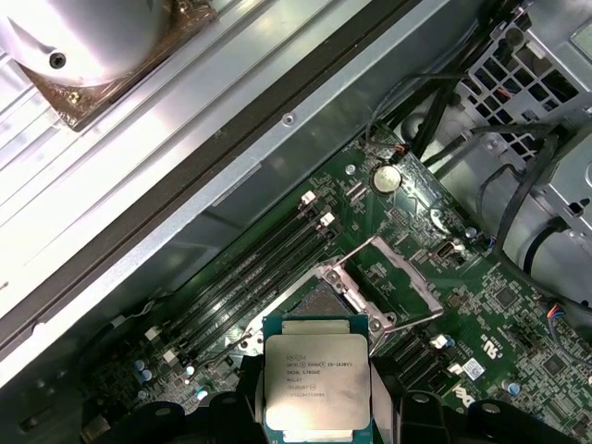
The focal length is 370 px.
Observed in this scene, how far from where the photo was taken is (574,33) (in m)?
0.197

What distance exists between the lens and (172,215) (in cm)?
13.0

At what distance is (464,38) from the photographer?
9.99 inches

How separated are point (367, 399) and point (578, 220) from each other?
0.488 feet

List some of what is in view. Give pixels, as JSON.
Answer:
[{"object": "cpu cover", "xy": [406, 268]}]

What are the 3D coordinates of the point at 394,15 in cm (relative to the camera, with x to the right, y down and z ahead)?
(3.6, -7.7, 13.2)

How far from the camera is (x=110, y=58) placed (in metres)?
0.283

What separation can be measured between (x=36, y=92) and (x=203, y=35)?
0.150m

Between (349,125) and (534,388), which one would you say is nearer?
(349,125)

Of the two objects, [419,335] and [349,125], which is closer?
[349,125]

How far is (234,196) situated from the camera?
0.186 meters

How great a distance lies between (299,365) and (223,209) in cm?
8.9

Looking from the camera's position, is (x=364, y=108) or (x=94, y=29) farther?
(x=94, y=29)

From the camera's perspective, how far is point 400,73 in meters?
0.220

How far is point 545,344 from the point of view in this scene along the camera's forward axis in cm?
26.3

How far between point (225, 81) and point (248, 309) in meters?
0.185

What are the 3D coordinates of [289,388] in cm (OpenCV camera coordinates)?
(-0.2, 6.5, 14.6)

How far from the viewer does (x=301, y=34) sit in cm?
30.1
